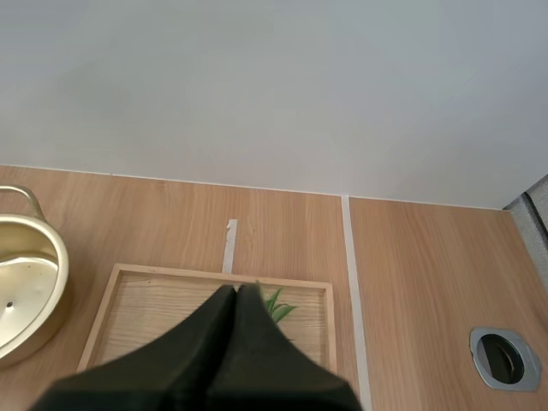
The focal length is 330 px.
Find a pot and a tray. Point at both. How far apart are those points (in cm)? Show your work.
Pot: at (35, 301), depth ≈ 37.4 cm
Tray: at (147, 300), depth ≈ 38.4 cm
Difference in the image plane ≈ 12.5 cm
Depth difference = 38.4 - 37.4 = 1.0 cm
Total distance = √(difference in the image plane² + depth difference²) = √(12.5² + 1.0²) = 12.5 cm
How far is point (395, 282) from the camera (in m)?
0.43
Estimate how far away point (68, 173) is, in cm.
48.6
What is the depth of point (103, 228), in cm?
44.1
